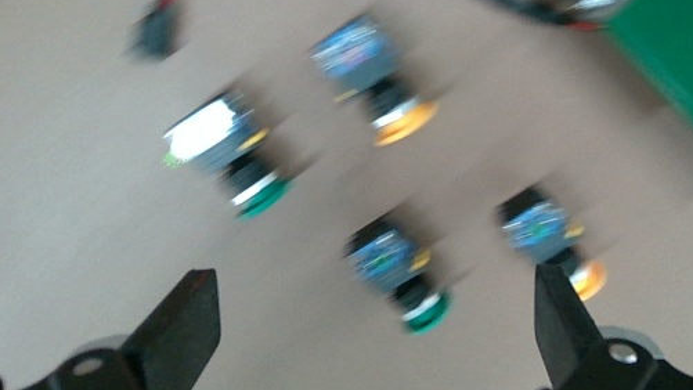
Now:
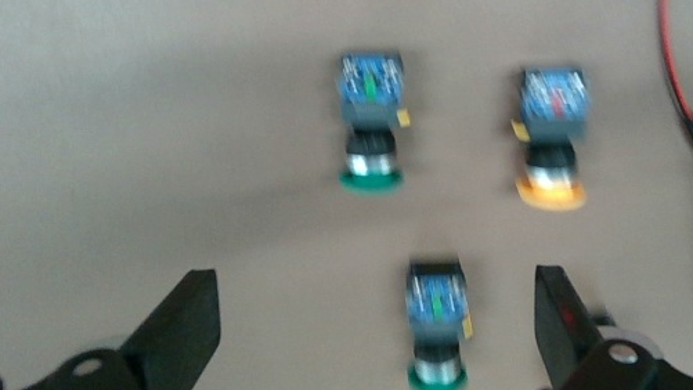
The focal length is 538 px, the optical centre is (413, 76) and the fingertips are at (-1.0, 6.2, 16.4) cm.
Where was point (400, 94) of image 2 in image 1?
[246, 120]
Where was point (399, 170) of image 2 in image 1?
[290, 177]
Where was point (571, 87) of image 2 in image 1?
[361, 33]
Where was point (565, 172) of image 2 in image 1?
[412, 98]
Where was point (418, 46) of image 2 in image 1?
[235, 74]
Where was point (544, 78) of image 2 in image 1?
[329, 43]
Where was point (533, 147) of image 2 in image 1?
[371, 96]
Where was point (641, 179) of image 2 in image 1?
[483, 61]
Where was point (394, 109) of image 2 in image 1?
[240, 137]
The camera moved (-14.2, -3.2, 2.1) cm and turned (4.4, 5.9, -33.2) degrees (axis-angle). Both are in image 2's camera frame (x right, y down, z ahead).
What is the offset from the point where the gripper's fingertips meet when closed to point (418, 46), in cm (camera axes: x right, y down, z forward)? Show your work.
In image 1: (235, 74)
Lens distortion: small
With the camera's turn undone = (235, 74) rotated by (-4.4, -5.9, 33.2) degrees = (195, -3)
Disparity in x = 195 - 418 = -223 px
Pixels from centre = 195 - 413 = -218 px
Depth = (focal length * move right - pixels from centre * move ahead) / disparity = (538 * (-14.2) - (-218) * 2.1) / (-223) = (-7639.6 - (-457.8)) / (-223) = -7181.8 / (-223) = 32.2 cm
Right of the camera = (x - centre x) * depth / focal length = (418 - 413) * 32.2 / 538 = 0.3 cm
Down from the camera = (y - centre y) * depth / focal length = (46 - 76) * 32.2 / 538 = -1.8 cm
From the fingertips = (right, down, depth) - fingertips = (0.3, -1.8, 32.2) - (-1.0, 6.2, 16.4) = (1.3, -8.0, 15.8) cm
Is that point where the fingertips would close? no
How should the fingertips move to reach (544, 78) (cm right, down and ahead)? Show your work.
In image 1: (329, 43)
Lens distortion: small
With the camera's turn undone = (329, 43) rotated by (-4.4, -5.9, 33.2) degrees = (296, 25)
Disparity in x = 296 - 544 = -248 px
Pixels from centre = 296 - 413 = -117 px
Depth = (focal length * move right - pixels from centre * move ahead) / disparity = (538 * (-14.2) - (-117) * 2.1) / (-248) = (-7639.6 - (-245.7)) / (-248) = -7393.9 / (-248) = 29.8 cm
Right of the camera = (x - centre x) * depth / focal length = (544 - 413) * 29.8 / 538 = 7.3 cm
Down from the camera = (y - centre y) * depth / focal length = (78 - 76) * 29.8 / 538 = 0.1 cm
From the fingertips = (right, down, depth) - fingertips = (7.3, 0.1, 29.8) - (-1.0, 6.2, 16.4) = (8.3, -6.1, 13.4) cm
Is that point where the fingertips would close? no
